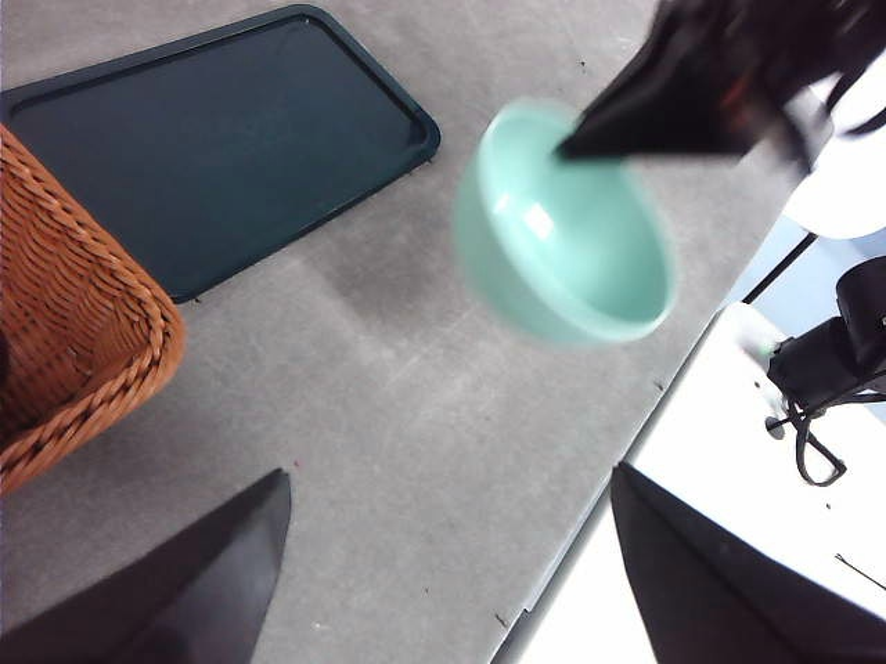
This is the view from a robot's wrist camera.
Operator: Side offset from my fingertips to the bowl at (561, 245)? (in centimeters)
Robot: Right: 6.0 cm
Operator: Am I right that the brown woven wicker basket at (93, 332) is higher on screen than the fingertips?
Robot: Yes
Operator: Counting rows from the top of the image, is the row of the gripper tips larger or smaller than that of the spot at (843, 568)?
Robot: Smaller
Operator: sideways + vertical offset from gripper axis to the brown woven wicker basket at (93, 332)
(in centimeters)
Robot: Left: 17.3 cm, down: 3.5 cm
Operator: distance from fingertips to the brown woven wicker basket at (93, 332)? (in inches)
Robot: 9.9 in
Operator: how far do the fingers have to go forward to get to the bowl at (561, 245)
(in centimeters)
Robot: 24.8 cm
